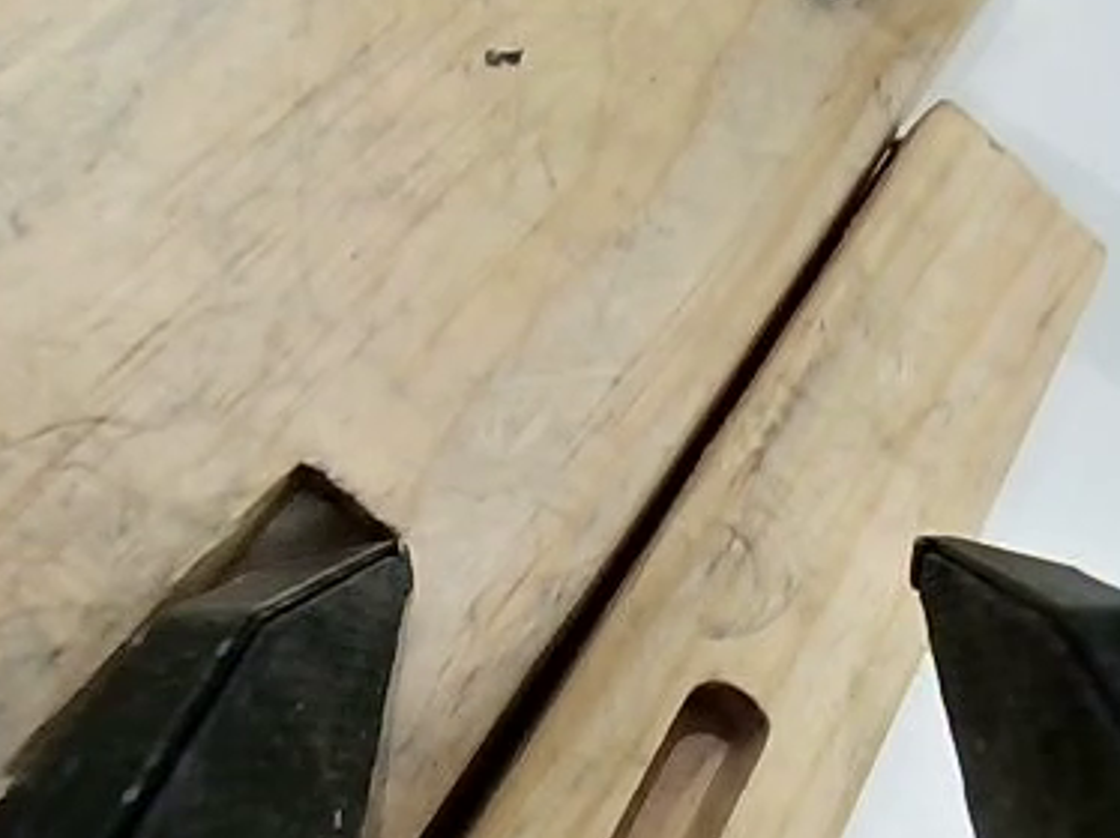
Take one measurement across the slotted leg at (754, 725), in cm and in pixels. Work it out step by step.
Real size ~ 3.6 cm
Opposite edges: (597, 627), (856, 789)
Size in pixels = sqrt((856 - 597)**2 + (789 - 627)**2) = 305 px
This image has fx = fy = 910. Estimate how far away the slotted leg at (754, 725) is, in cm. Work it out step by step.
Depth = focal length * real size / size in pixels = 910 * 3.6 / 305 = 10.7 cm
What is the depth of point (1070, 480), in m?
0.15
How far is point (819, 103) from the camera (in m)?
0.13
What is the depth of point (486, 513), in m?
0.10
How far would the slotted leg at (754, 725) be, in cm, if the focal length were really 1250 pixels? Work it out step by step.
Depth = focal length * real size / size in pixels = 1250 * 3.6 / 305 = 14.8 cm
